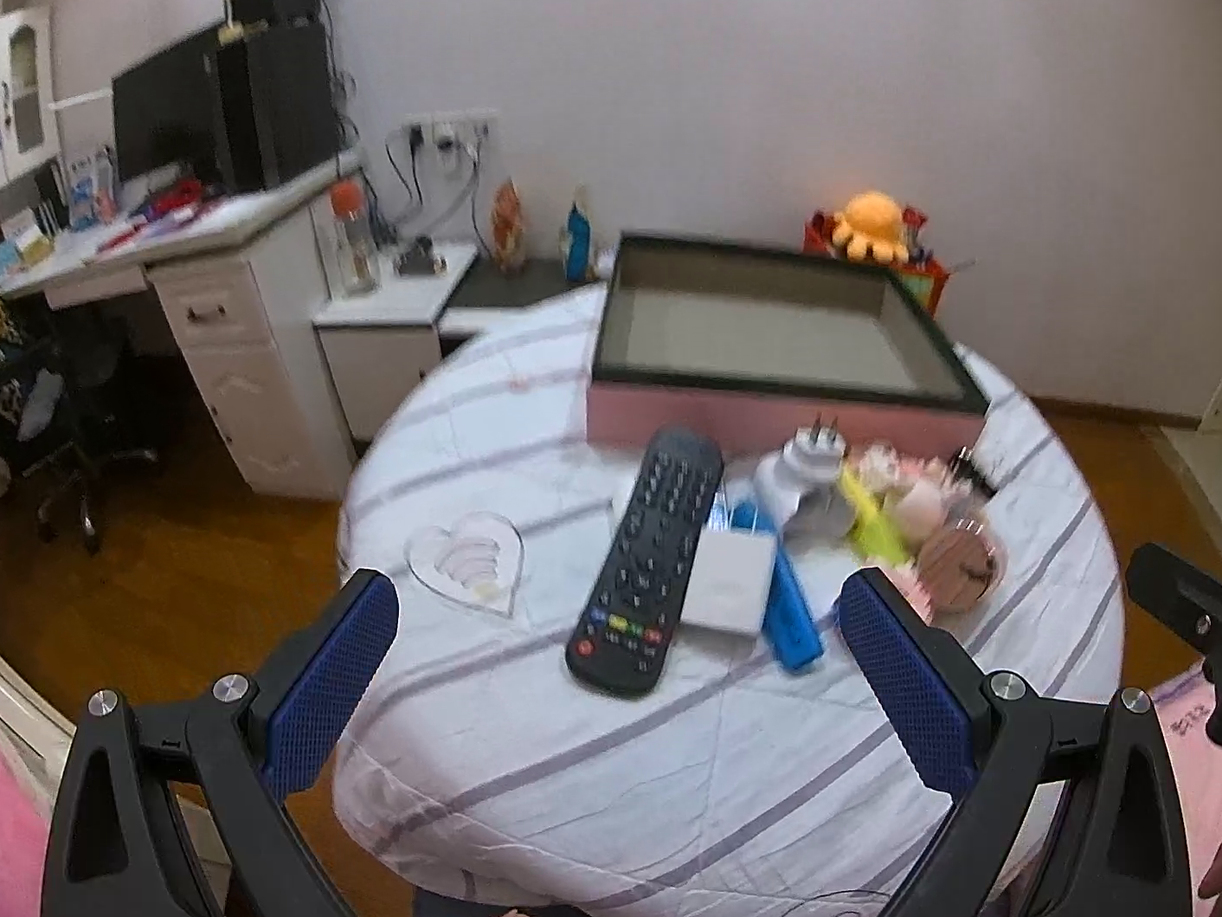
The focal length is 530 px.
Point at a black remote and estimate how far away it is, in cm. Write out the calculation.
Location: (649, 556)
Opposite edges: (609, 547), (689, 579)
Size in the image = sqrt((689 - 609)**2 + (579 - 547)**2) = 86 px
Physical size ~ 4.2 cm
Distance = focal length * physical size / size in the image = 530 * 4.2 / 86 = 25.9 cm
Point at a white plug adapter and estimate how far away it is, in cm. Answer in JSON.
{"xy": [805, 474], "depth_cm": 27.8}
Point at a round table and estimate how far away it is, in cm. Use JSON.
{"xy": [714, 733], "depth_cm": 20.3}
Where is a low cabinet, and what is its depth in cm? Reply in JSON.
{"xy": [402, 318], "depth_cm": 102.4}
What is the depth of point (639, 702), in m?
0.22
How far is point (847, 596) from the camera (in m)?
0.10
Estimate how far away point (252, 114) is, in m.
0.77
